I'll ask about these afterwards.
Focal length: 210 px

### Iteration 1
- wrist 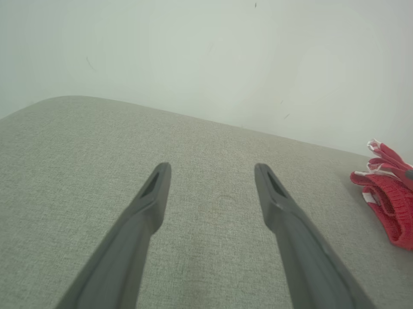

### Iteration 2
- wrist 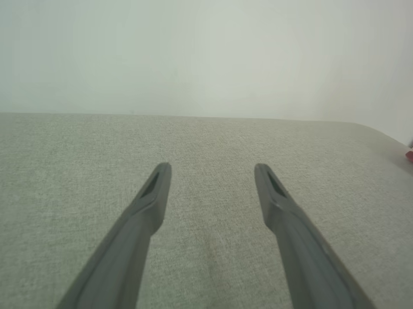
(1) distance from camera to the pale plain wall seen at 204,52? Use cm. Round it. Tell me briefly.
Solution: The pale plain wall seen at 204,52 sits about 48 centimeters away.
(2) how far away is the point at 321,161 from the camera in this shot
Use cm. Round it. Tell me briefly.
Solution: I'd say 29 centimeters.
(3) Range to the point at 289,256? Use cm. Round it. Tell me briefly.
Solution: Close to 7 centimeters.
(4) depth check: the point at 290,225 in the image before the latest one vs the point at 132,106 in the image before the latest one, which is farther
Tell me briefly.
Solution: I think the point at 132,106 in the image before the latest one.
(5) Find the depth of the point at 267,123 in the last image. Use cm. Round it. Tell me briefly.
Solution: It's 39 centimeters away.
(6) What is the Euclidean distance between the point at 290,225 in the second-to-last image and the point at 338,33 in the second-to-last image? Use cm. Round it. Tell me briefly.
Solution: Just about 65 centimeters.
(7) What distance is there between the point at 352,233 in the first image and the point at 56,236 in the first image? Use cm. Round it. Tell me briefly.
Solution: Estimated: 32 centimeters.
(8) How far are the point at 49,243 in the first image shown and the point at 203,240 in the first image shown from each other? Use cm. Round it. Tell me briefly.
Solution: approx 14 centimeters
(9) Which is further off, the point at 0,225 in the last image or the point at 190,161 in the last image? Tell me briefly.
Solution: I'd go with the point at 190,161 in the last image.
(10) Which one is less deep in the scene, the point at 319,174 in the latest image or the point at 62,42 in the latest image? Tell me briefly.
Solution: The point at 319,174 in the latest image is in front.
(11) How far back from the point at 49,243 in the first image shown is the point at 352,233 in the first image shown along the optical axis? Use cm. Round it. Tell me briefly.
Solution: My estimate is 8 centimeters.
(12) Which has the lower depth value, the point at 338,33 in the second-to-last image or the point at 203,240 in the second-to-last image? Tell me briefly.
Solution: Should be the point at 203,240 in the second-to-last image.
